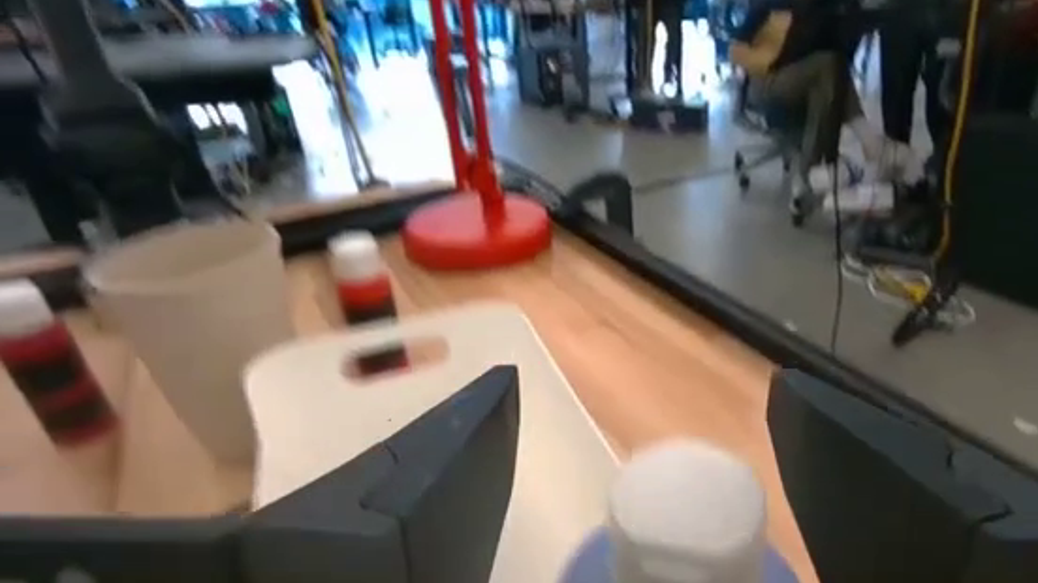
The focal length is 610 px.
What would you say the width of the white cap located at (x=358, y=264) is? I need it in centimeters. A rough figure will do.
3 centimeters

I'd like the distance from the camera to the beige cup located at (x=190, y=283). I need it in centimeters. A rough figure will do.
30 centimeters

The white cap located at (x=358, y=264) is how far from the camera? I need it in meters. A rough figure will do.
0.37 meters

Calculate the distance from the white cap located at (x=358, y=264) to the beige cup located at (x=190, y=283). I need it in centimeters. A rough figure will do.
9 centimeters

